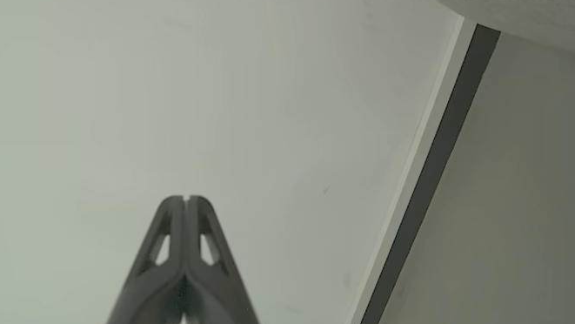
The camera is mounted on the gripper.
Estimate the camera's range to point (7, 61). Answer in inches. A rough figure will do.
21

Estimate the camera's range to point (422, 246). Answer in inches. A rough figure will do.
34

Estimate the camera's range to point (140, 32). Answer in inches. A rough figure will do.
23

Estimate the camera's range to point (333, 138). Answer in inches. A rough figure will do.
28

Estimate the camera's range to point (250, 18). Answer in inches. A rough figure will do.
24

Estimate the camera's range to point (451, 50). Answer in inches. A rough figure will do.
27

